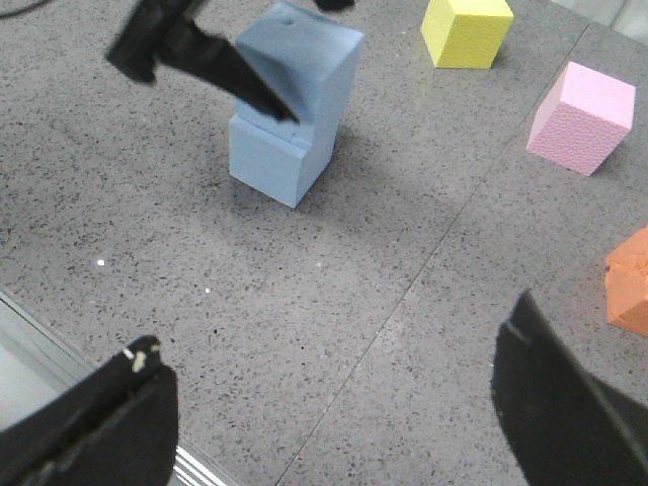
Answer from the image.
Prompt: If the smooth blue block at (305, 55) slid into the rough block at (626, 277), which way would the rough block at (626, 277) get knocked from the camera's view, right or left?
Response: right

Prompt: If the robot visits the smooth blue block at (305, 55) first and then the rough block at (626, 277), which way does it travel between them, left or right?
Response: right

